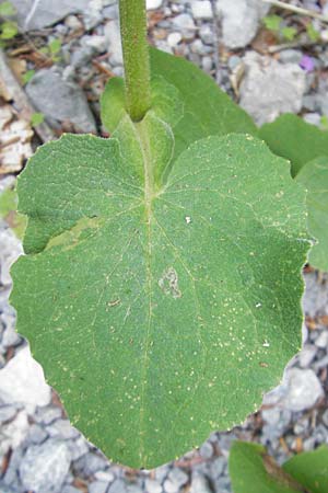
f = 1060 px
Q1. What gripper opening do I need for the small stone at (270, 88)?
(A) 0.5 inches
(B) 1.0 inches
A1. B

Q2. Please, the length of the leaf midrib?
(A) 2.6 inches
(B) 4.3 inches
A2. B

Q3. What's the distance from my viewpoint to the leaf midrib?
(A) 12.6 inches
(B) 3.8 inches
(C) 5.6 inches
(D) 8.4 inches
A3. A

